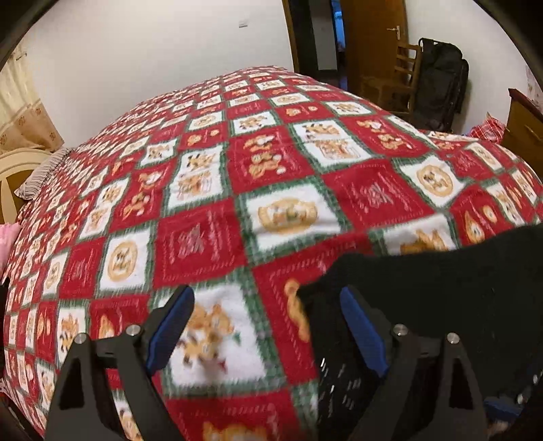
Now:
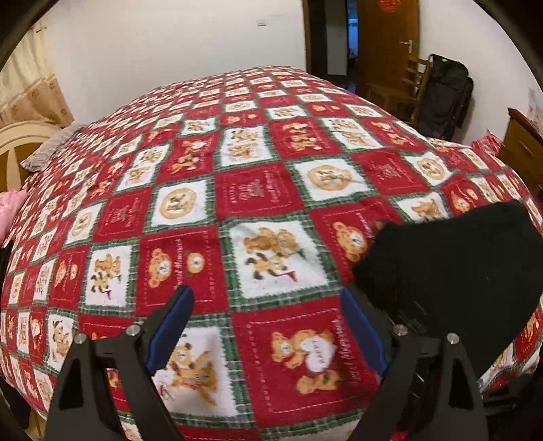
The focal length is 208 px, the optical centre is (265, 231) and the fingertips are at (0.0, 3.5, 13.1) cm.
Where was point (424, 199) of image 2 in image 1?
[422, 232]
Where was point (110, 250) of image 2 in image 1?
[71, 310]
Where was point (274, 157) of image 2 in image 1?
[224, 191]
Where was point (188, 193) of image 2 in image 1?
[131, 248]
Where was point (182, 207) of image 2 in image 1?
[125, 267]
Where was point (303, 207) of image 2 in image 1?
[246, 264]
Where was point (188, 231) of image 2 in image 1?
[126, 302]
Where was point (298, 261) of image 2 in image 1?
[231, 348]
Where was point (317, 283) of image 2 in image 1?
[251, 377]
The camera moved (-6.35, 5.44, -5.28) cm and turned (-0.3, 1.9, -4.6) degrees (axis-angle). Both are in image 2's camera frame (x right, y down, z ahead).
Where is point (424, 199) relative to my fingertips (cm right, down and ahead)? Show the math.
Same point in image 1: (422, 232)
Lens distortion: too large to triangulate
Depth ≈ 20.0 cm
Right of the camera ≈ 19.6 cm
Down from the camera ≈ -3.9 cm
Offset = (right, down, depth) - fingertips = (19.6, -3.9, 20.0) - (0.0, 3.5, 13.1) = (19.6, -7.4, 6.9) cm
Is that point where the fingertips would close? no
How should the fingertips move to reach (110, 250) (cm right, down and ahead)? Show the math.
Same point in image 1: (71, 310)
Lens distortion: too large to triangulate
Depth ≈ 20.5 cm
Right of the camera ≈ -19.2 cm
Down from the camera ≈ 2.3 cm
Offset = (right, down, depth) - fingertips = (-19.2, 2.3, 20.5) - (0.0, 3.5, 13.1) = (-19.2, -1.2, 7.4) cm
Is that point where the fingertips would close? no
